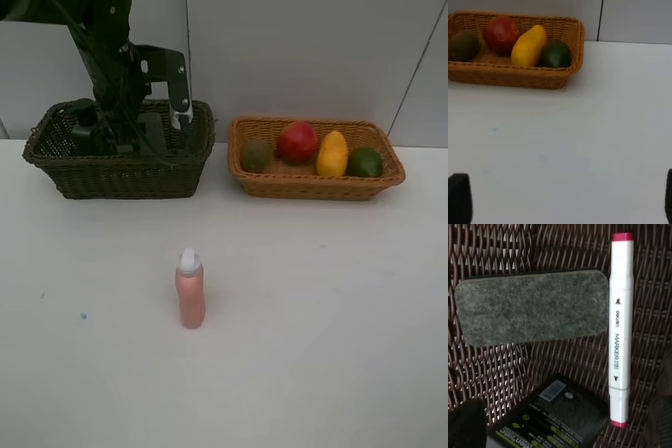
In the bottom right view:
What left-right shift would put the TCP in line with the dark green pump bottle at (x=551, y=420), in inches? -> Left 0.5 inches
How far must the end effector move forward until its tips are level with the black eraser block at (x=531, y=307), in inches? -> 3.9 inches
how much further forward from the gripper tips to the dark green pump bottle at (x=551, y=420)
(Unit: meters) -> 0.072 meters
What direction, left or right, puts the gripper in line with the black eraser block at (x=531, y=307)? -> Left
